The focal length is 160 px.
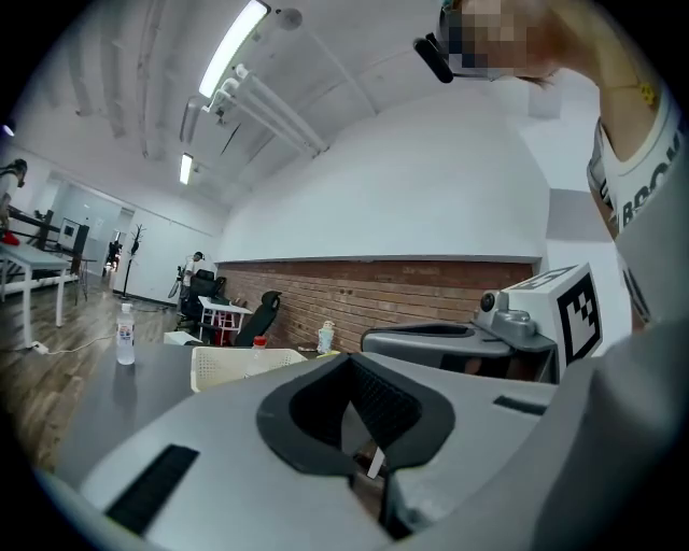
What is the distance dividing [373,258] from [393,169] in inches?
26.55

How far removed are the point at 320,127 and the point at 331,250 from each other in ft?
5.976

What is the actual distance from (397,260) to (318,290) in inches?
27.28

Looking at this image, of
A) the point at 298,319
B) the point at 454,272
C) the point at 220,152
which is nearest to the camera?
the point at 454,272

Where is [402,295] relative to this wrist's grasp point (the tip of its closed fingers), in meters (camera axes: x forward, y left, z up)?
(0.827, -0.332, -0.081)

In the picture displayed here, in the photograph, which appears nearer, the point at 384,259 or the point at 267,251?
the point at 384,259

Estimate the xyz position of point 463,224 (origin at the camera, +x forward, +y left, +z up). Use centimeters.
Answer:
(69.3, -59.1, 24.3)

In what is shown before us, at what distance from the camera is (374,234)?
997 millimetres

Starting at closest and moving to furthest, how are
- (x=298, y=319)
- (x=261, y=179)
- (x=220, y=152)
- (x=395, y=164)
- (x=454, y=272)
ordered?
(x=454, y=272) < (x=395, y=164) < (x=298, y=319) < (x=220, y=152) < (x=261, y=179)

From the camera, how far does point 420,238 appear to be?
817mm

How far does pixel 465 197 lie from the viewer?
0.706 metres

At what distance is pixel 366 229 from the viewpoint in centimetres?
103.9

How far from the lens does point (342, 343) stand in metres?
1.083

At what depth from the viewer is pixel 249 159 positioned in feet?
7.735

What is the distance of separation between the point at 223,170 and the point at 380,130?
3.293m

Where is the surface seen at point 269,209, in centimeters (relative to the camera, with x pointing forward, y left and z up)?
(212.5, 108.0, 91.3)

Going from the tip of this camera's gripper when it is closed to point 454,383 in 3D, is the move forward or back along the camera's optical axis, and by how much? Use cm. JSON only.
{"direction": "back", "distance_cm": 5.5}

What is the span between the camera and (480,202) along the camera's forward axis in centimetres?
65.4

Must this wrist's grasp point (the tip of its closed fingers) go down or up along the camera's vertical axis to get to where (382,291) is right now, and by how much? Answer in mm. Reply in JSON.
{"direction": "down", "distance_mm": 63}

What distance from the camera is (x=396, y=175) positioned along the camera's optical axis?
3.290ft

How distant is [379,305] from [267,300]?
98.0 centimetres

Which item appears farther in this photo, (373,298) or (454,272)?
(373,298)

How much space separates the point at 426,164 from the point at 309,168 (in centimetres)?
143.4

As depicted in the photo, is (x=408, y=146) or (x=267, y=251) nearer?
(x=408, y=146)

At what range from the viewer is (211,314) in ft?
6.757

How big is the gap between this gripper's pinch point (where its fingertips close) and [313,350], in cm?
106.5

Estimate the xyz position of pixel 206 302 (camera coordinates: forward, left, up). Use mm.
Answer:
(1694, 1776, -386)
